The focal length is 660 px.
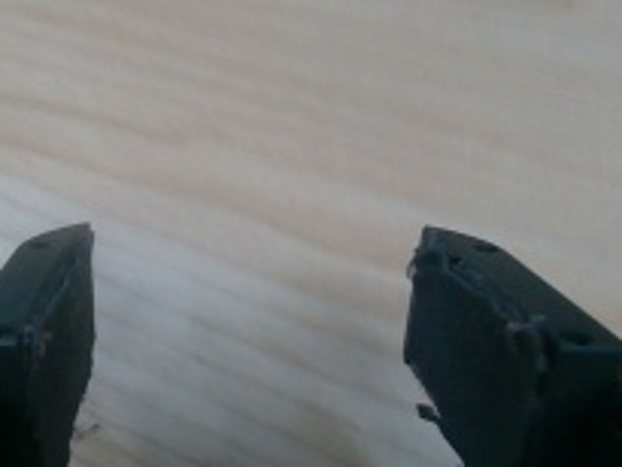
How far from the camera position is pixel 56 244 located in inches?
3.49

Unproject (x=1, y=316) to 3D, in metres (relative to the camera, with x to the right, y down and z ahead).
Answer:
(-0.035, 0.009, 0.069)

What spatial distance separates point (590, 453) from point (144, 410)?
74 mm

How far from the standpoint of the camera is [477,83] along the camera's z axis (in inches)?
7.25

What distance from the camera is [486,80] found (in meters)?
0.185

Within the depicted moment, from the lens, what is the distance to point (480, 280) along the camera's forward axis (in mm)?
87

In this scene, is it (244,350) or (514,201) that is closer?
(244,350)

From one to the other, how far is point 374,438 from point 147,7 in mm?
134

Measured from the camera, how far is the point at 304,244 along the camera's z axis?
5.74 inches

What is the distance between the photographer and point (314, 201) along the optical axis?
153mm

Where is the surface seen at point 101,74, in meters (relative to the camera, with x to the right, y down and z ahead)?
(-0.055, -0.042, 0.168)

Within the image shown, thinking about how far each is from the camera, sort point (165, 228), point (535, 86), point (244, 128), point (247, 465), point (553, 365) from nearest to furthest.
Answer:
point (553, 365) < point (247, 465) < point (165, 228) < point (244, 128) < point (535, 86)

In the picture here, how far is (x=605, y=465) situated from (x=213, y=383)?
6.9 centimetres

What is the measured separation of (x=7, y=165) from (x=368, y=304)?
0.290ft

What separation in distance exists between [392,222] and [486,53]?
6.7cm

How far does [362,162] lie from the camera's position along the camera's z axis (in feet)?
0.533

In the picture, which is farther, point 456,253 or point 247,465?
point 247,465

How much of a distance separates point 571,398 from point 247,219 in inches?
3.40

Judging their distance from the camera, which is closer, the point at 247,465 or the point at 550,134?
the point at 247,465

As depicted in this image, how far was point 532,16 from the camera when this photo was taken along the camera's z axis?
204mm

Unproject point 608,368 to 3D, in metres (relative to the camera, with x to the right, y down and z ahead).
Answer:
(0.030, 0.014, 0.074)

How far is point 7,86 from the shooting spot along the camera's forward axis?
161 millimetres

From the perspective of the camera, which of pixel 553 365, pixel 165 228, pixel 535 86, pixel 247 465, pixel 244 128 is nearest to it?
pixel 553 365
